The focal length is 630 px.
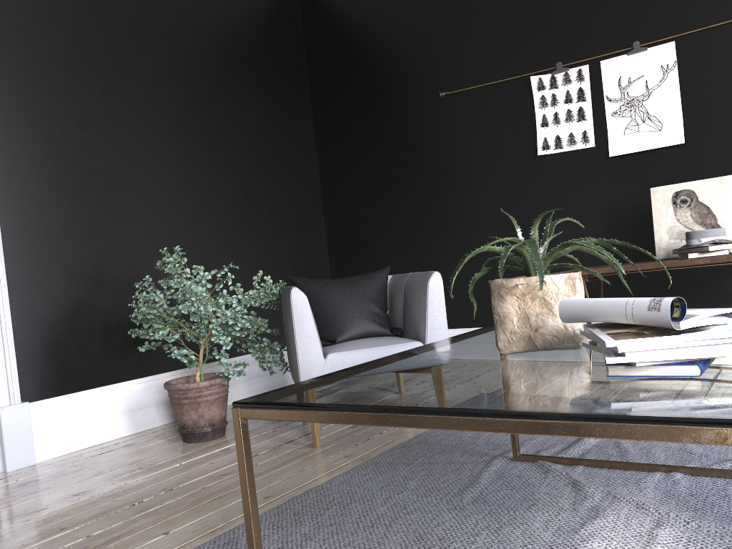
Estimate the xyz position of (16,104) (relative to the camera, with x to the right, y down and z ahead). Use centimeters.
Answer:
(-196, -103, 357)

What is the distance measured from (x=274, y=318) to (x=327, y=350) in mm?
1917

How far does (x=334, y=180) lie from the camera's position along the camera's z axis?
560 centimetres

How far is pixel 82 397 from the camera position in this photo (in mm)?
3716

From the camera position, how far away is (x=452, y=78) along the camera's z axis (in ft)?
16.0

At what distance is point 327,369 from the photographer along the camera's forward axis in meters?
3.12

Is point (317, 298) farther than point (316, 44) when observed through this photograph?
No

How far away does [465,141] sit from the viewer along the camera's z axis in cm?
485

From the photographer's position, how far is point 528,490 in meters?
2.21

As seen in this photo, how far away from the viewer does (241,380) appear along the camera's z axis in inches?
186

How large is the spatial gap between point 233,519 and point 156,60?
333 cm

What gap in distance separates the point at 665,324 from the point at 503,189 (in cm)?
368

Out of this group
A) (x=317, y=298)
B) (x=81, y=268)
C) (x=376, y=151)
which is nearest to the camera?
(x=317, y=298)

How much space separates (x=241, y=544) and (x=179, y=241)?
2786 millimetres

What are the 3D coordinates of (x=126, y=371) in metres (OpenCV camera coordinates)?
(-1.51, 0.53, 3.98)

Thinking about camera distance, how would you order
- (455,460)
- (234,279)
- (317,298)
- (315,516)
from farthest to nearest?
(234,279), (317,298), (455,460), (315,516)

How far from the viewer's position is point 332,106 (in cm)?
556

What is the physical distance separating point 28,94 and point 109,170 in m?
0.61

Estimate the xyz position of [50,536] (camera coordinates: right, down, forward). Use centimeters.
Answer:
(-114, 90, 230)

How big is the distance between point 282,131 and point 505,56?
1.90m

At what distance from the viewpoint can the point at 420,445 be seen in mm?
2922

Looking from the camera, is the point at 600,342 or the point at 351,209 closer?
the point at 600,342

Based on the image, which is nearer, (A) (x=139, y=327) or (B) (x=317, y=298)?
(B) (x=317, y=298)
